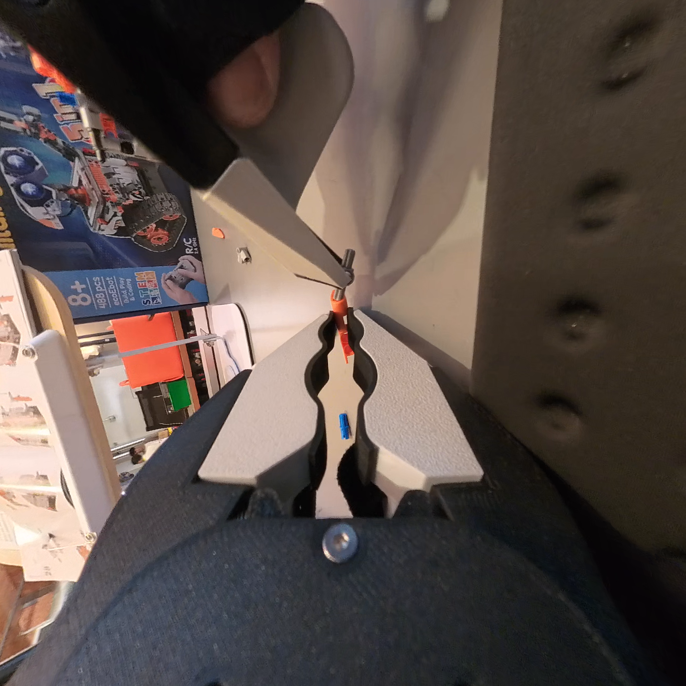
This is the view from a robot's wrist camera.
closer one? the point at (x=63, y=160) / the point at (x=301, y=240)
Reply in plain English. Depth-wise, of the point at (x=63, y=160) and the point at (x=301, y=240), the nearer is the point at (x=301, y=240).
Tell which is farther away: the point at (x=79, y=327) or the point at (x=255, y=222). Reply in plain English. Ranking the point at (x=79, y=327) and the point at (x=255, y=222) by depth, the farther comes out as the point at (x=79, y=327).
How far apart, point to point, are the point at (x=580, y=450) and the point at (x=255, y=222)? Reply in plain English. The distance separating the point at (x=580, y=450) and the point at (x=255, y=222) is roughly 9.9 centimeters.
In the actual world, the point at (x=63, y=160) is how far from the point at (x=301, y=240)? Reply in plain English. The Euclidean distance from the point at (x=63, y=160) to the point at (x=301, y=240) measures 42.3 centimeters.
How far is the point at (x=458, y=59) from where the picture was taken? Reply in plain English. The point at (x=458, y=59) sits 8.6 centimeters from the camera.
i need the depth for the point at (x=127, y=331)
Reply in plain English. The distance from the camera to the point at (x=127, y=331) is 150.6 centimeters.
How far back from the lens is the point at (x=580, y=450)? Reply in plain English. The camera is separated from the point at (x=580, y=450) by 6.2 centimeters.
